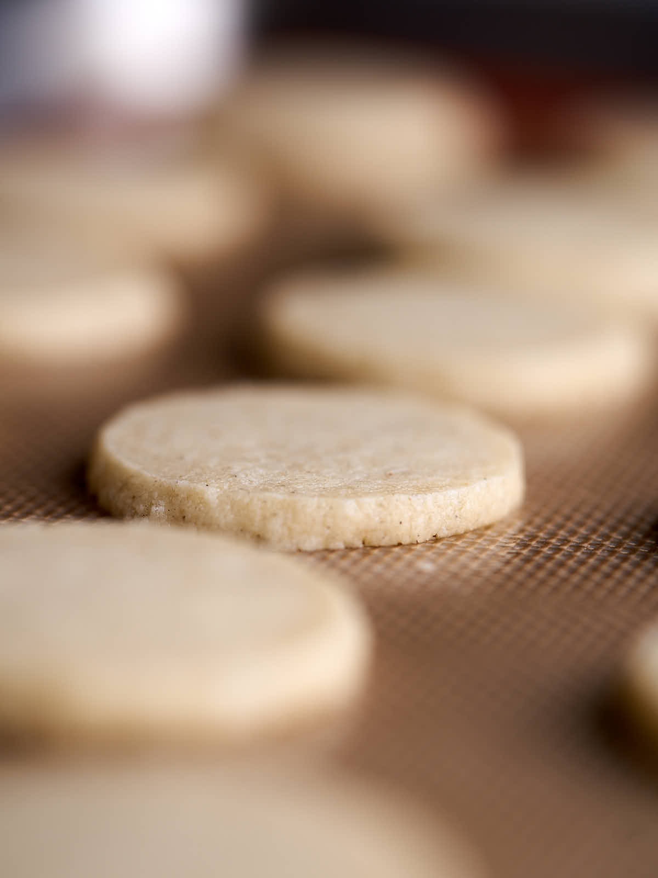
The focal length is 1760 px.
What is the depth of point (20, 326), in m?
0.27
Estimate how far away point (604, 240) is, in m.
0.32
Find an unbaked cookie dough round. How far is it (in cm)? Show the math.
Pixel: (310, 465)
Endpoints: (92, 459), (520, 472)
Size in pixels = √((520 - 92)² + (472 - 459)²) = 428 px
Physical size ≈ 5.6 cm
Depth = focal length · physical size / size in pixels = 1760 · 5.6 / 428 = 23.0 cm
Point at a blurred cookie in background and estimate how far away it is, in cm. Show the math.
Pixel: (362, 127)
Endpoints: (219, 114), (501, 140)
Size in pixels = √((501 - 219)² + (140 - 114)²) = 283 px
Physical size ≈ 6.4 cm
Depth = focal length · physical size / size in pixels = 1760 · 6.4 / 283 = 39.8 cm
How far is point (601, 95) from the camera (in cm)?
44.6
